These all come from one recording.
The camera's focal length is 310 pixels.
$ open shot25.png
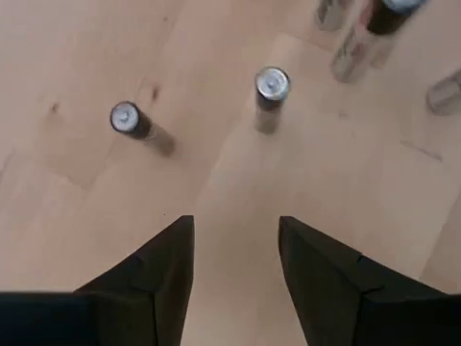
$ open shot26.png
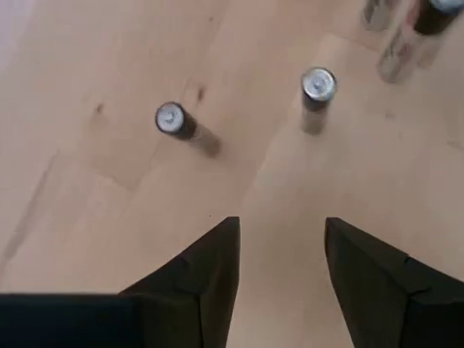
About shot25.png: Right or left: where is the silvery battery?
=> right
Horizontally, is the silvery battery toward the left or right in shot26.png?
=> right
